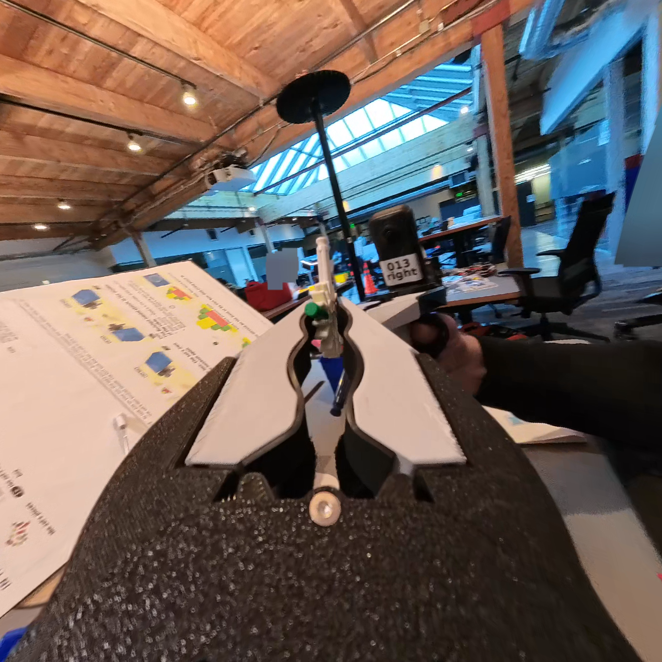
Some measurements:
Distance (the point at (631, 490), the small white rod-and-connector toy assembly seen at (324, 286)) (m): 0.387
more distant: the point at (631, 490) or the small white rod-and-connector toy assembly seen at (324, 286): point at (631, 490)
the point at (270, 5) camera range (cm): 262.0
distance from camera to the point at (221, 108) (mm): 3894
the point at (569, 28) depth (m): 3.026
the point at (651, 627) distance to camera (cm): 20.2
